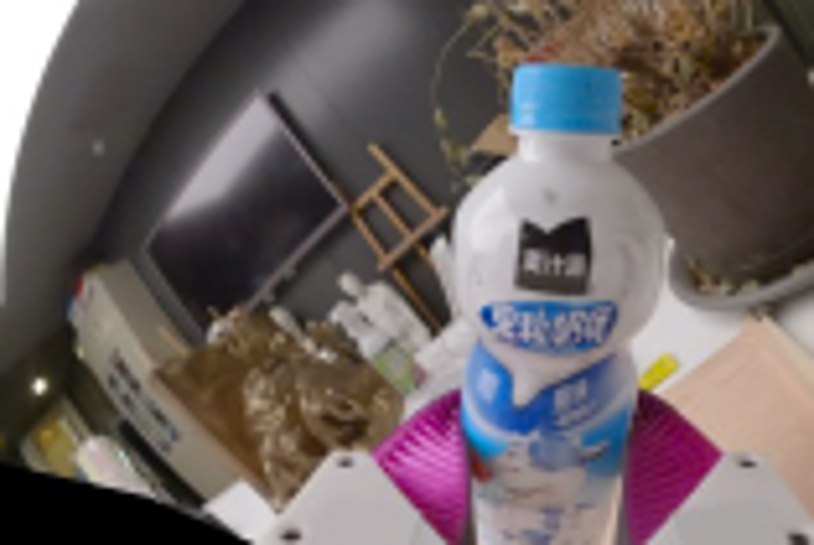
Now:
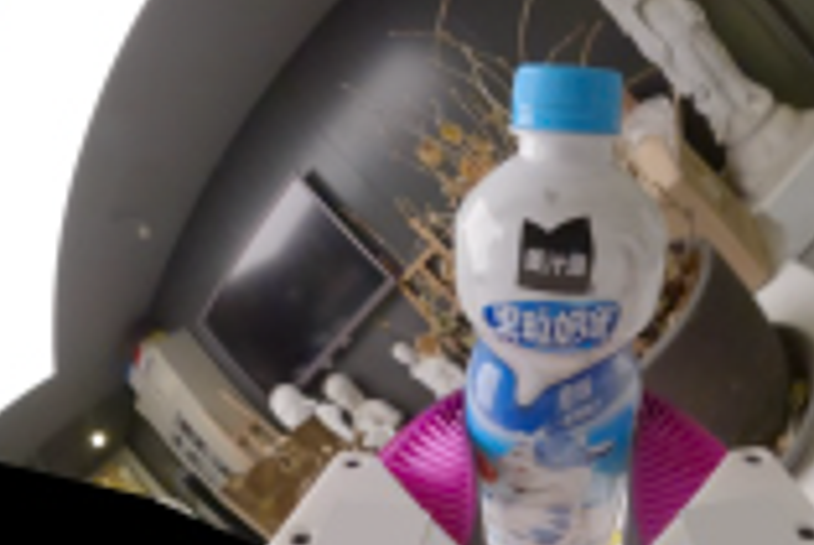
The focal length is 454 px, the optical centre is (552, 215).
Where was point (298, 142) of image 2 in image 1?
[265, 60]
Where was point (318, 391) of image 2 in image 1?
[258, 327]
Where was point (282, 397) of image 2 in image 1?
[220, 334]
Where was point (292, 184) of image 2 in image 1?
[254, 103]
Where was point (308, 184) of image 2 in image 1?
[272, 104]
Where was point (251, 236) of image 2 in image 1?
[204, 158]
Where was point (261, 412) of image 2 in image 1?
[198, 350]
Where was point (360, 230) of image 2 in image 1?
[318, 155]
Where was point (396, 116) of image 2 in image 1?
[368, 40]
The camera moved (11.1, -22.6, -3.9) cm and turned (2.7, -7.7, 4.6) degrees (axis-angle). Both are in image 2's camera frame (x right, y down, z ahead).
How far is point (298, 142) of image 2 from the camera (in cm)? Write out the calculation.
Match in image 1: (265, 60)
Lens distortion: too large to triangulate
Estimated depth ≈ 245.2 cm
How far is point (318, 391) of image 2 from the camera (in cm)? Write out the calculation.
Match in image 1: (258, 327)
Lens distortion: too large to triangulate
Estimated depth ≈ 266.1 cm
